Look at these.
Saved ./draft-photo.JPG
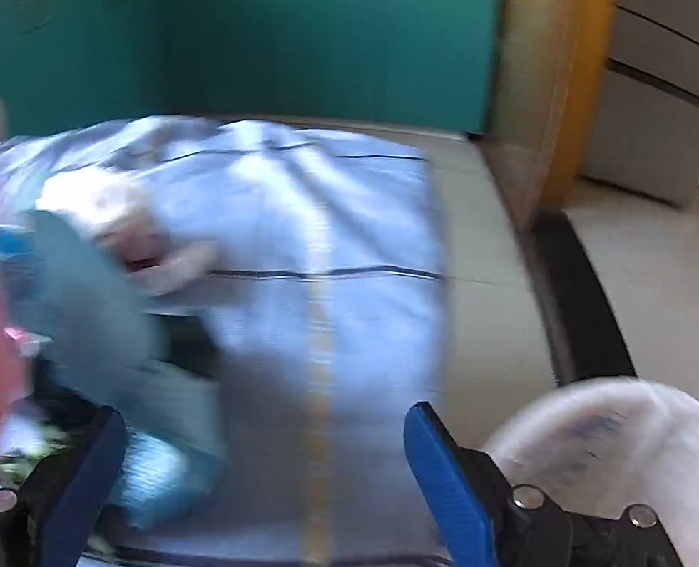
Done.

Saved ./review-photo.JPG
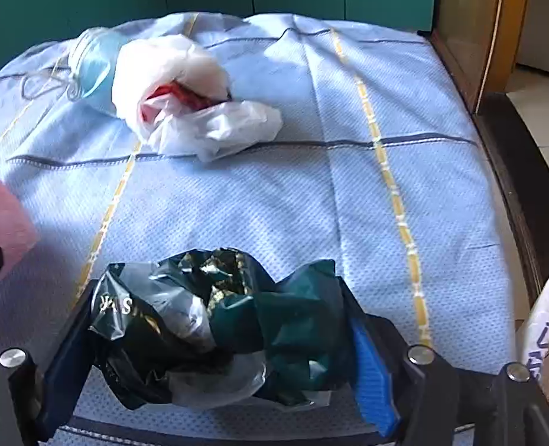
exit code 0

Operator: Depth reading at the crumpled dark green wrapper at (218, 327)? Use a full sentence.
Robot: The crumpled dark green wrapper at (218, 327) has a depth from the camera of 92mm.
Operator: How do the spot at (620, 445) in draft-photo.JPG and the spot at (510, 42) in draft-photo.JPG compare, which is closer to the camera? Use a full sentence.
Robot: The spot at (620, 445) in draft-photo.JPG and the spot at (510, 42) in draft-photo.JPG differ in depth, and the closer of them is the spot at (620, 445) in draft-photo.JPG.
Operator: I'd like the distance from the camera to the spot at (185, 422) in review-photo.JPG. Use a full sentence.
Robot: The distance between the lens and the spot at (185, 422) in review-photo.JPG is 119mm.
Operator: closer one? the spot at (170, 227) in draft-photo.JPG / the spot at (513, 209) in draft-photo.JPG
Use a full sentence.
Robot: The spot at (170, 227) in draft-photo.JPG and the spot at (513, 209) in draft-photo.JPG differ in depth, and the closer of them is the spot at (170, 227) in draft-photo.JPG.
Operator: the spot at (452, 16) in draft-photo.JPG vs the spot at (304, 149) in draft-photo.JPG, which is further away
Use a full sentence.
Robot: Of the spot at (452, 16) in draft-photo.JPG and the spot at (304, 149) in draft-photo.JPG, the one farther from the camera is the spot at (452, 16) in draft-photo.JPG.
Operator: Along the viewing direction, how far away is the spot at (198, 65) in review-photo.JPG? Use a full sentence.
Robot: The camera sees the spot at (198, 65) in review-photo.JPG at a depth of 182mm.
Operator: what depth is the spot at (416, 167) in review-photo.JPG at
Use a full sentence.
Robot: The distance from the camera to the spot at (416, 167) in review-photo.JPG is 203mm.
